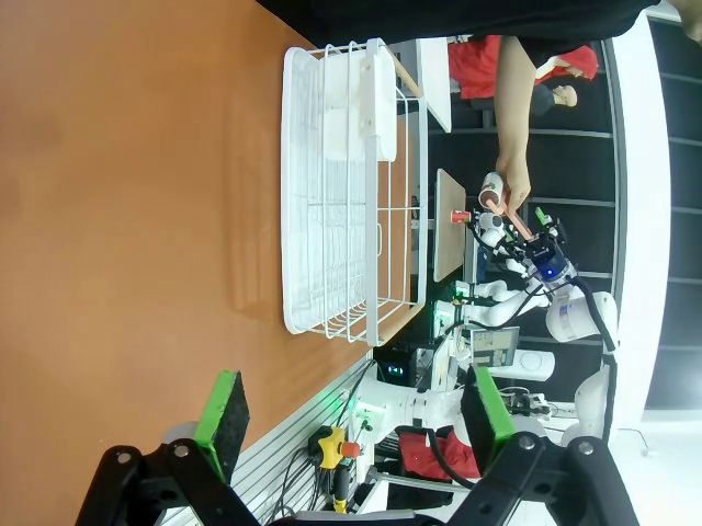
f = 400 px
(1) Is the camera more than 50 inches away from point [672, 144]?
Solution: yes
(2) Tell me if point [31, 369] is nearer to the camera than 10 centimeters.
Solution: no
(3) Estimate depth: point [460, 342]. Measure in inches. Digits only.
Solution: 109.5
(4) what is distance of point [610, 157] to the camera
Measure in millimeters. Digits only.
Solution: 3158
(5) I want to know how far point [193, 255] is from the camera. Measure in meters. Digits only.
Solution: 0.388
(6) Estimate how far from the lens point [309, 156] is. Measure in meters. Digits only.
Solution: 0.599
